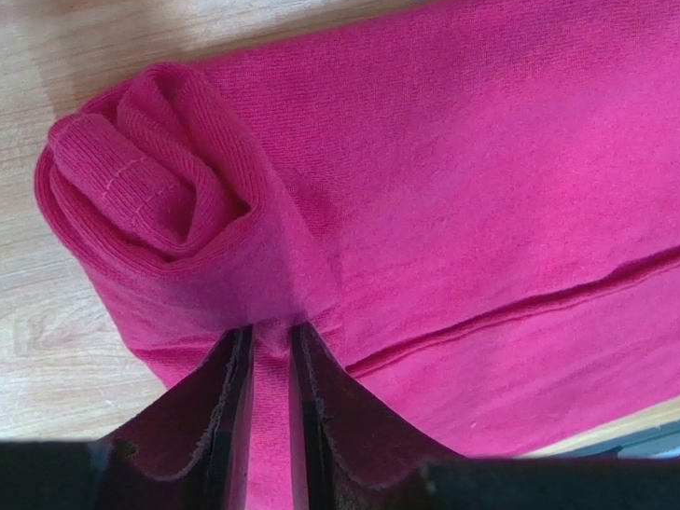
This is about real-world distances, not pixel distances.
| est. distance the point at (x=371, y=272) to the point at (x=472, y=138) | 4.6 cm |
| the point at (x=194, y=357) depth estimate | 15.8 cm |
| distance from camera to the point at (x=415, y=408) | 23.4 cm |
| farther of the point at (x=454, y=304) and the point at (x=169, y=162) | The point at (x=454, y=304) |
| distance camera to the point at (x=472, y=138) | 15.0 cm |
